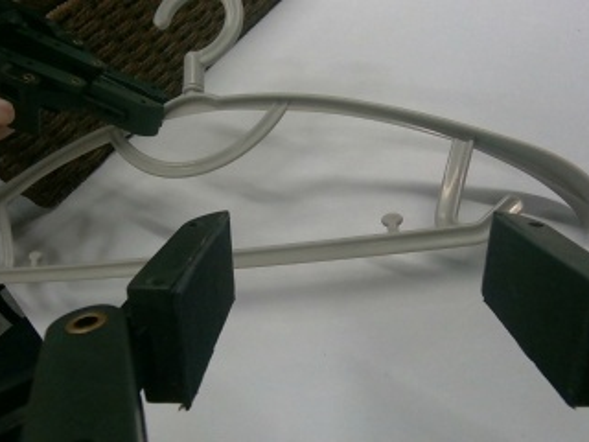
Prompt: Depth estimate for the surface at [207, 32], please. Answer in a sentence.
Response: The distance from the camera to the surface at [207, 32] is 43.1 cm.

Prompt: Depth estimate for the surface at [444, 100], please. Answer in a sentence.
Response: The distance from the camera to the surface at [444, 100] is 27.7 cm.

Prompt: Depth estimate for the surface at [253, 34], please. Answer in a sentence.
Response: The distance from the camera to the surface at [253, 34] is 45.7 cm.

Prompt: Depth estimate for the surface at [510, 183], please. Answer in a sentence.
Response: The distance from the camera to the surface at [510, 183] is 21.7 cm.

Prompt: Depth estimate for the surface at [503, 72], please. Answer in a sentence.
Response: The distance from the camera to the surface at [503, 72] is 27.2 cm.

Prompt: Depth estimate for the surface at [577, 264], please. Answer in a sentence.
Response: The distance from the camera to the surface at [577, 264] is 6.9 cm.

